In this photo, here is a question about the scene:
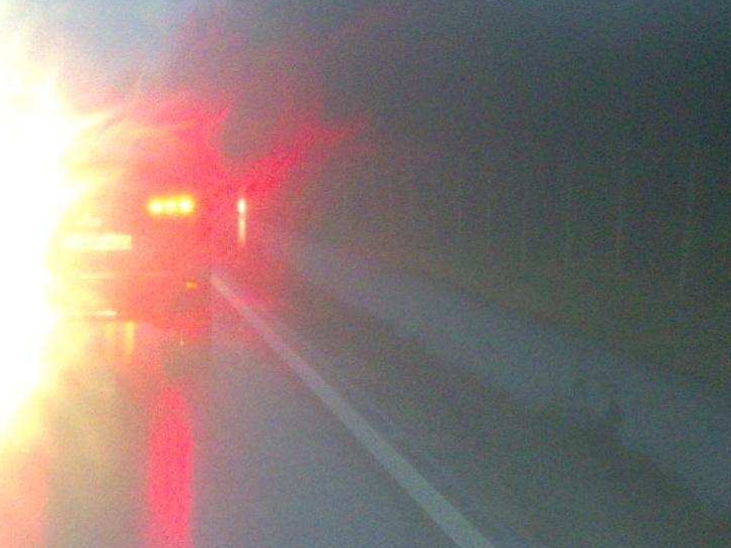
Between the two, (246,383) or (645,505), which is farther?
(246,383)

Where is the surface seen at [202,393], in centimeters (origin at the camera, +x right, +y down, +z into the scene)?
(-117, 86, 2473)

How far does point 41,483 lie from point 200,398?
130 cm

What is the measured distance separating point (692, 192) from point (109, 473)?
22.4 meters

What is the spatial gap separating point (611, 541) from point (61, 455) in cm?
1058

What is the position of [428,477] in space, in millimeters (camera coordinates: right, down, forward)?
(305, 973, 16720)

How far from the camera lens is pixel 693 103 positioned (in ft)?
143

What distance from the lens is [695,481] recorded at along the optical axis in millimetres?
16382

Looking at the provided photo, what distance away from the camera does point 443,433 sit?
64.5 feet

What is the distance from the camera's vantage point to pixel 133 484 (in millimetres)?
24639

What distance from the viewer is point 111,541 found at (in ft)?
81.2

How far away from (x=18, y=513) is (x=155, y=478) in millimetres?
1015

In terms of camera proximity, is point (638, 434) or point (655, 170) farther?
point (655, 170)

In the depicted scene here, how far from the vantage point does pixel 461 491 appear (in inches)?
614

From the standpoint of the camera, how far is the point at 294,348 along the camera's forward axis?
24.8m

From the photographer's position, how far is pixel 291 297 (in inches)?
974

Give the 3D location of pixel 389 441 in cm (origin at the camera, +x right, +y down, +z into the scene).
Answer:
(13, 89, 1847)

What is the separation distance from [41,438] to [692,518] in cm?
1022

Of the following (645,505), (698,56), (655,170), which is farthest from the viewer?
(655,170)

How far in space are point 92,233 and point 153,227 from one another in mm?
440

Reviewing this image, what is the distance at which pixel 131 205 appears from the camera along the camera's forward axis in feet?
80.8

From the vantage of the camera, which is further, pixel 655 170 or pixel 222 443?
pixel 655 170

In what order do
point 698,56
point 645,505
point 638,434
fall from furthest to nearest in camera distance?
point 698,56 → point 638,434 → point 645,505
